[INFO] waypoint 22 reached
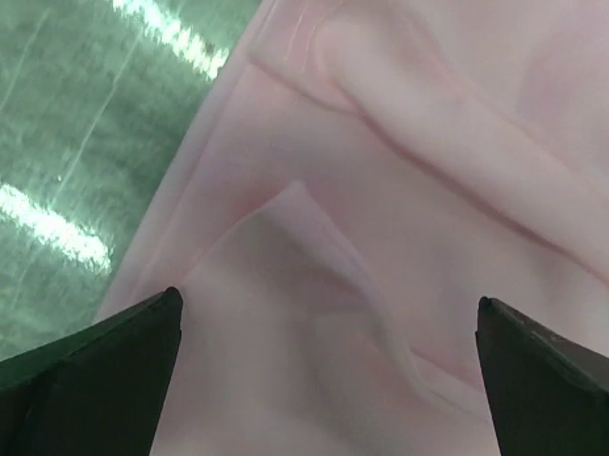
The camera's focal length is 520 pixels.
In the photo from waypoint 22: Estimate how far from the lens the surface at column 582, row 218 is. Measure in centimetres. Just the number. 17.6
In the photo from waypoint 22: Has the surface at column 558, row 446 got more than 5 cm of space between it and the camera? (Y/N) Y
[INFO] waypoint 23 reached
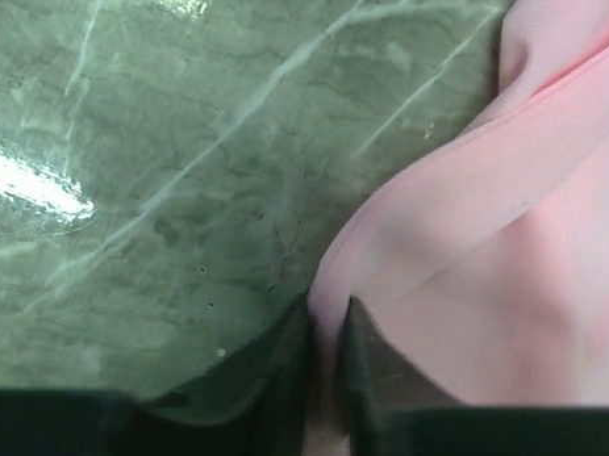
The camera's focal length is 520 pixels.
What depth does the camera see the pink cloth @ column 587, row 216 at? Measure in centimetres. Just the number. 17.0
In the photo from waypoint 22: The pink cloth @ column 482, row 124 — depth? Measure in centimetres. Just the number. 16.5
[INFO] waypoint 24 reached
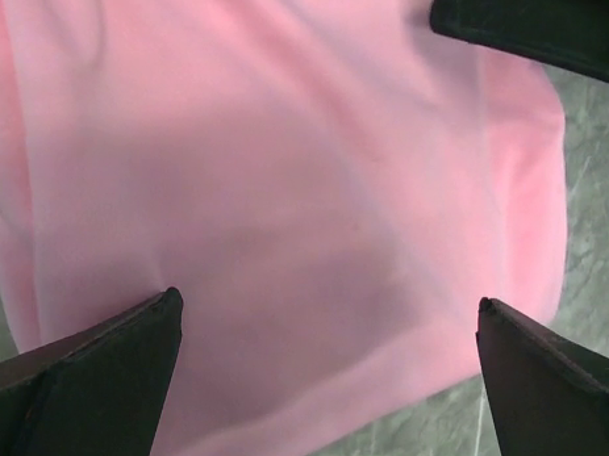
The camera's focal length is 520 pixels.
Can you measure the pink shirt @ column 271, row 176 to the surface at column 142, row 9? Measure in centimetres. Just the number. 6.3
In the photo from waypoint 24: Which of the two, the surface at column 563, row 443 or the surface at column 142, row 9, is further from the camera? surface at column 142, row 9
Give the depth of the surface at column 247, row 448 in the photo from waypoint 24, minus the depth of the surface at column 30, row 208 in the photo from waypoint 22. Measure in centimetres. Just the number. 2.8
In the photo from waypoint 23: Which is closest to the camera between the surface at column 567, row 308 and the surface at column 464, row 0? surface at column 464, row 0
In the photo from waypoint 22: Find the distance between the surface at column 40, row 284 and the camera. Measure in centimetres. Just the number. 15.8
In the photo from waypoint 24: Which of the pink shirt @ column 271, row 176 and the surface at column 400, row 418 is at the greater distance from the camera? surface at column 400, row 418
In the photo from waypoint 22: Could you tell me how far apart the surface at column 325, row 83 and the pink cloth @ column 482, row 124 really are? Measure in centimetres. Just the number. 5.3
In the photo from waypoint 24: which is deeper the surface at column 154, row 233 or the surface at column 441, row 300 surface at column 441, row 300
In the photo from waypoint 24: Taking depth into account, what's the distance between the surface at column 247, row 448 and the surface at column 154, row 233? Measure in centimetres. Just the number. 8.4
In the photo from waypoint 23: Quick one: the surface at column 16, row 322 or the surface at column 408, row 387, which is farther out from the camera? surface at column 16, row 322
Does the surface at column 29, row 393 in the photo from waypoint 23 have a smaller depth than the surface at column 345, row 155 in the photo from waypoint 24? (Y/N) Y
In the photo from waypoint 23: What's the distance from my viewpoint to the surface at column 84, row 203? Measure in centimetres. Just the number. 13.3
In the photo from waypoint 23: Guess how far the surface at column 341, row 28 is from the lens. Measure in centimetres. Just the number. 13.7
